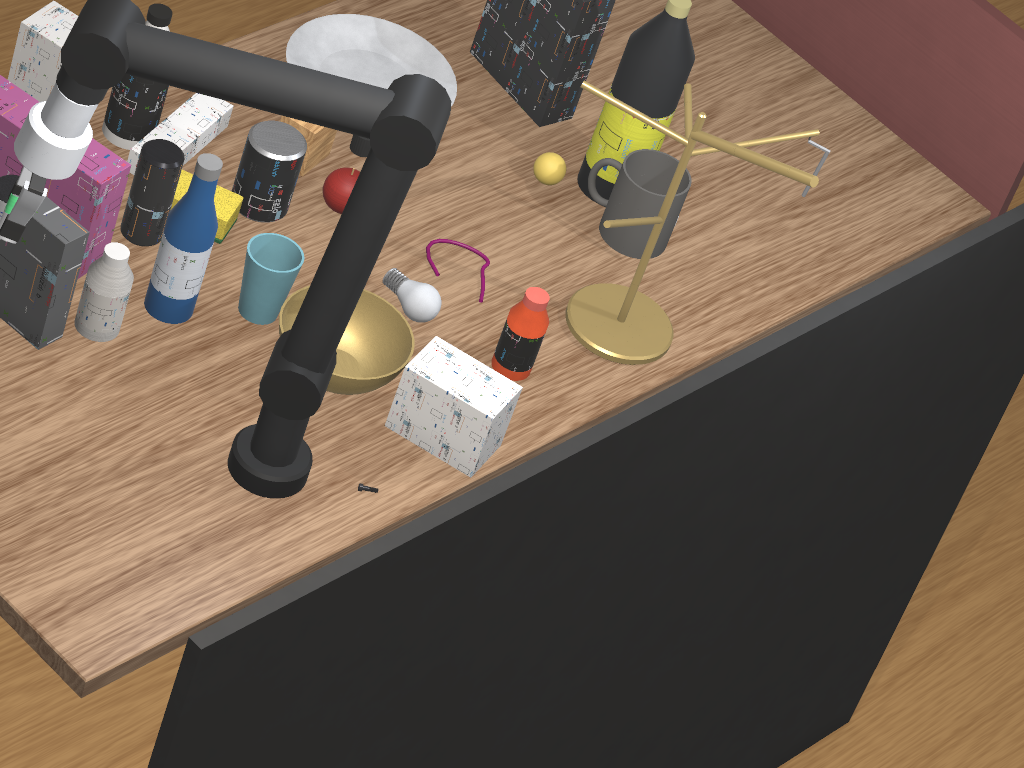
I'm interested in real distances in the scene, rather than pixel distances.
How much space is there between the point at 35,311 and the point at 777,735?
1551 mm

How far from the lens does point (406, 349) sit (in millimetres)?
4395

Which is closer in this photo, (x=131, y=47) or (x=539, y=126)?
(x=131, y=47)

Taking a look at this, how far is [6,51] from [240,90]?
2370mm

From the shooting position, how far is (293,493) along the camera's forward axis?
13.871 ft

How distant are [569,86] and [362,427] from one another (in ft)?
2.311

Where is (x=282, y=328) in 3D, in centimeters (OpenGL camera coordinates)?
(-27.0, 6.5, -434.0)

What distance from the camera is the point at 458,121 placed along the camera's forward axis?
15.830ft

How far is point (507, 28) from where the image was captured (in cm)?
486.2

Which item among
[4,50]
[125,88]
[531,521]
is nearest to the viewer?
[531,521]

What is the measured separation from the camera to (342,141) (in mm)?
4729

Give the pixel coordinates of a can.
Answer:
[269, 170]

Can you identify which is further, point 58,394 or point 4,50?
point 4,50

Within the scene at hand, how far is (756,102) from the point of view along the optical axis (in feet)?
16.522

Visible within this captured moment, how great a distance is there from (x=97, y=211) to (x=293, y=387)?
389 millimetres

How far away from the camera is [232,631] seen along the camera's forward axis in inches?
149.14

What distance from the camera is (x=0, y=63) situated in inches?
242.01

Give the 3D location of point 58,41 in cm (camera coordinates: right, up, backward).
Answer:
(-54.3, 41.0, -441.2)
